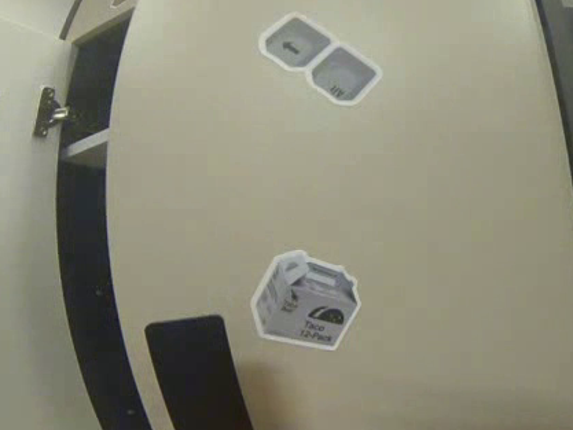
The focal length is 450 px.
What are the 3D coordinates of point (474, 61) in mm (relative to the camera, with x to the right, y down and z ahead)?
(106, -112, 240)

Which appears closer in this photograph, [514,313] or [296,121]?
[514,313]

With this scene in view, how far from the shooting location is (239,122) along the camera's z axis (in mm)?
278

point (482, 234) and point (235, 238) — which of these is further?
point (235, 238)

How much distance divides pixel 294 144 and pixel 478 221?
0.12 m

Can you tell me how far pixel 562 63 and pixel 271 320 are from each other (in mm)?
257

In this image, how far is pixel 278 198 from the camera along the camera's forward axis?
0.870ft

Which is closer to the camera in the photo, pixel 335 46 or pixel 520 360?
pixel 520 360

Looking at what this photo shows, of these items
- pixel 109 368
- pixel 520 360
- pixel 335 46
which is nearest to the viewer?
pixel 520 360

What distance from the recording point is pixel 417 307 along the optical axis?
23.6 centimetres

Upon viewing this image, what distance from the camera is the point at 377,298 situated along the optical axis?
0.24 meters

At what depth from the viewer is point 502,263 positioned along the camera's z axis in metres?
0.22

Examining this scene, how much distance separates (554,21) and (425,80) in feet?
0.34

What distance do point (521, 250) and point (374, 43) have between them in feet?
0.57

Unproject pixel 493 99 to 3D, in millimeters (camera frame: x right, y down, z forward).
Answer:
(117, -82, 234)

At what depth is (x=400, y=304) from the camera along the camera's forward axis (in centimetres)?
23.9

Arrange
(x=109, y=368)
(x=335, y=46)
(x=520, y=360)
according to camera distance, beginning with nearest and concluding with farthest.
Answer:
1. (x=520, y=360)
2. (x=335, y=46)
3. (x=109, y=368)

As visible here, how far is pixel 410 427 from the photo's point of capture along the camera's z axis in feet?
0.76

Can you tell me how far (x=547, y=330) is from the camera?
0.21 meters

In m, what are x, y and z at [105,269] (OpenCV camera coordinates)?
(-0.229, 0.064, 0.505)

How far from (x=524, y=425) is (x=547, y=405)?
21 mm

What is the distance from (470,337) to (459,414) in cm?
5.7

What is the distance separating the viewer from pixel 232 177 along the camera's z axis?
27.5 centimetres
